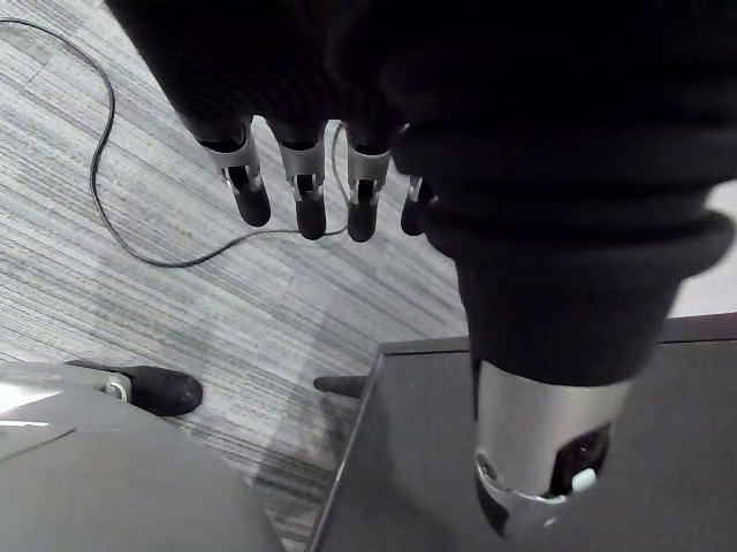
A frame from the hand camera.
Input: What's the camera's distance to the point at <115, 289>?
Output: 500 millimeters, roughly.
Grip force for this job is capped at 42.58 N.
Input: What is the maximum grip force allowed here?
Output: 42.58 N
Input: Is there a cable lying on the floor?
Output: Yes, a thin dark one.
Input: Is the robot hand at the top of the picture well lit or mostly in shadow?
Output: The upper part of the hand is so dark that little detail shows.
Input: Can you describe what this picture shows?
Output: A black and silver robotic hand hangs over a grey streaked floor with a thin cable on it, beside a dark flat surface and a rounded grey object.
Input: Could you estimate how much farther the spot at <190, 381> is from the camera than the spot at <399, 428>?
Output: That's about 167 millimeters.
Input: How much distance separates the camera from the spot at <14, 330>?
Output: Close to 439 millimeters.
